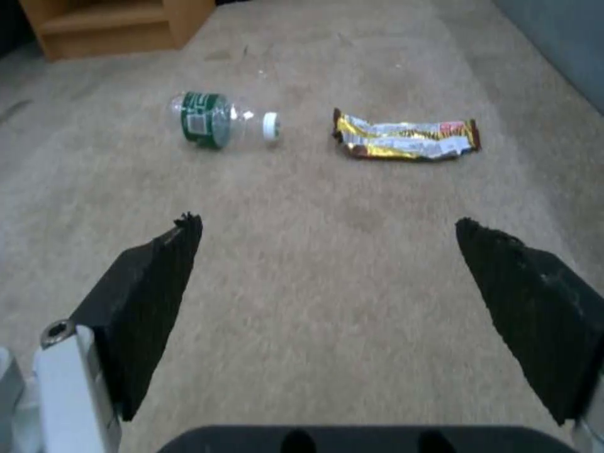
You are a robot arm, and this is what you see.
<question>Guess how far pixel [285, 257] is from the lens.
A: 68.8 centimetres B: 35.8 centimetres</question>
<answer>B</answer>
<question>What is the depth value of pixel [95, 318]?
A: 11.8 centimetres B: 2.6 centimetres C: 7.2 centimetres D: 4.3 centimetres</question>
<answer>C</answer>
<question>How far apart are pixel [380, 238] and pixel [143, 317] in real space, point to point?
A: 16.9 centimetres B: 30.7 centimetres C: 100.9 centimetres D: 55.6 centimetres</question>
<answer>B</answer>
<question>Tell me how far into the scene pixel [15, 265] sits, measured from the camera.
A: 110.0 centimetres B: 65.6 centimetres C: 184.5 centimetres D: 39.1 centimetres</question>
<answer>D</answer>
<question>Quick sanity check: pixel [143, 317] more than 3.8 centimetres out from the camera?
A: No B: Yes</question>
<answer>B</answer>
